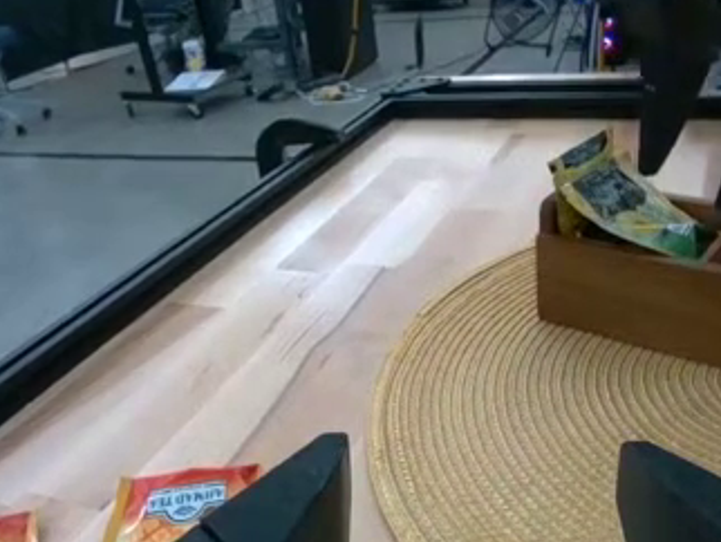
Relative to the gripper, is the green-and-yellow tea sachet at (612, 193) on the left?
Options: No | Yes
No
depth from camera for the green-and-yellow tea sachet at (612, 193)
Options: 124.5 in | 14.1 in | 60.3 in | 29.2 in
14.1 in
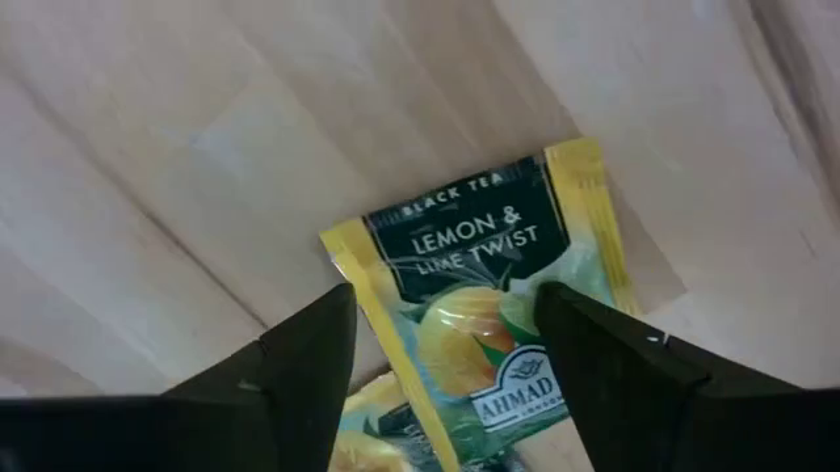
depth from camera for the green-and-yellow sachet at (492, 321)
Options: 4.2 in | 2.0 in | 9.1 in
4.2 in
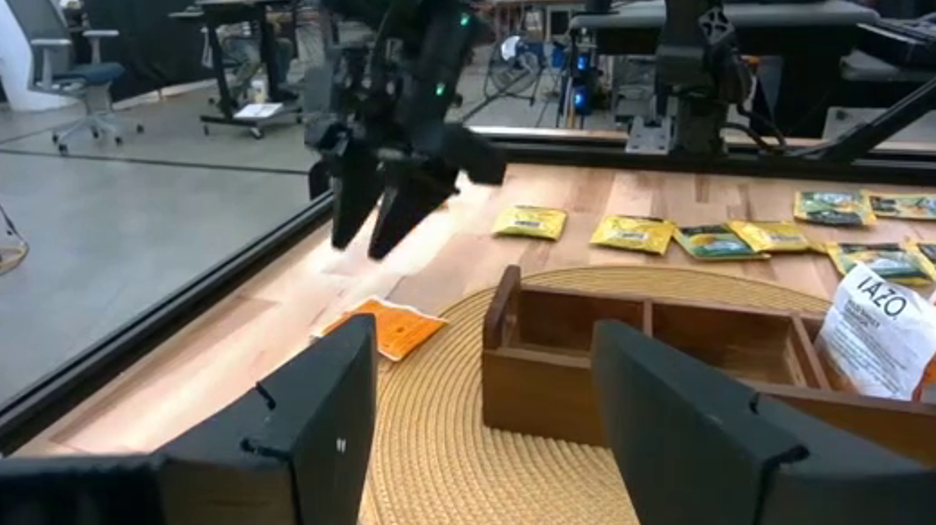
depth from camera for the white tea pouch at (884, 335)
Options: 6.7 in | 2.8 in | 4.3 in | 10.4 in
10.4 in
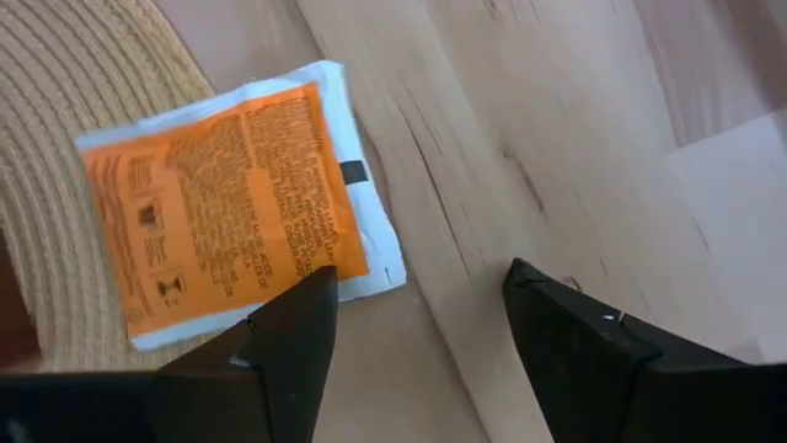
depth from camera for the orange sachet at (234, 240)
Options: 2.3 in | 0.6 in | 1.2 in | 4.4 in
4.4 in
